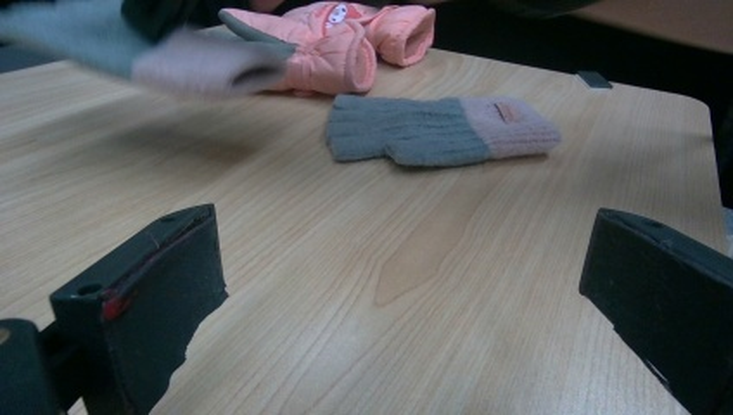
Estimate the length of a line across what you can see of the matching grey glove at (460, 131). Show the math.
True size ≈ 16.5 cm
Edges: (325, 130), (559, 133)
Size in pixels = √((559 − 325)² + (133 − 130)²) = 234 px
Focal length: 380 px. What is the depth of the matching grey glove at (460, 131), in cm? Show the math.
Distance = focal length × true size / size in pixels = 380 × 16.5 / 234 = 26.8 cm
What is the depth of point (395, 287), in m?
0.17
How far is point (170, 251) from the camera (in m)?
0.07
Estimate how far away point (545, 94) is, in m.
0.35
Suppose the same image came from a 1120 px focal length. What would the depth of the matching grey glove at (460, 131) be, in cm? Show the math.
Distance = focal length × true size / size in pixels = 1120 × 16.5 / 234 = 79.0 cm
